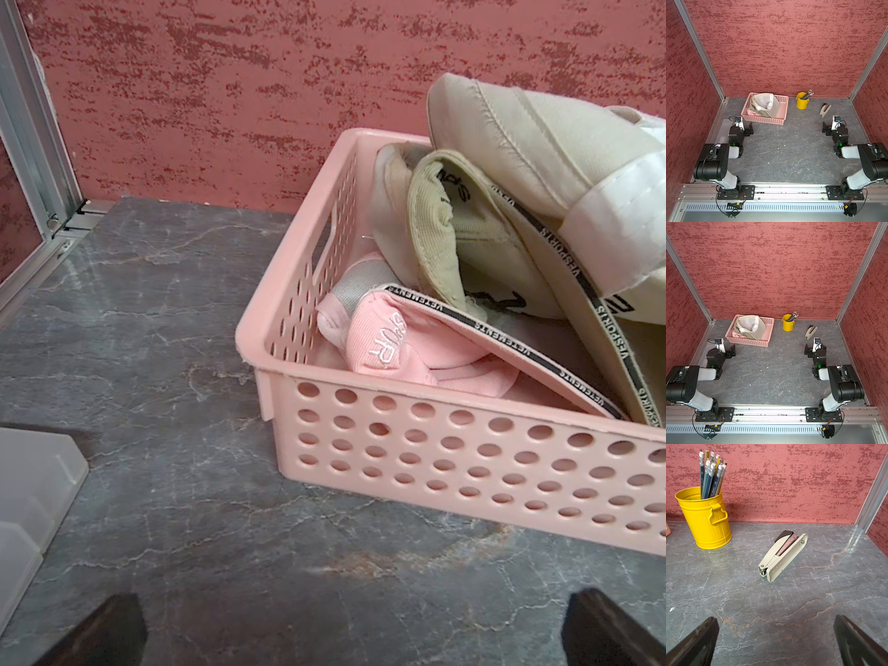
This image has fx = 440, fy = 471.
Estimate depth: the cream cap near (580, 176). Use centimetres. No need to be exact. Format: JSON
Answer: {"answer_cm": 15}
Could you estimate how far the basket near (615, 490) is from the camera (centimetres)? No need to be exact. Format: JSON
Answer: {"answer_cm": 18}
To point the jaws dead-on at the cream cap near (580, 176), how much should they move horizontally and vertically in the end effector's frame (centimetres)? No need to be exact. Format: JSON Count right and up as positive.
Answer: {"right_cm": 8, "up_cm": 7}
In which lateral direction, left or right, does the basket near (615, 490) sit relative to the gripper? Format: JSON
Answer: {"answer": "right"}
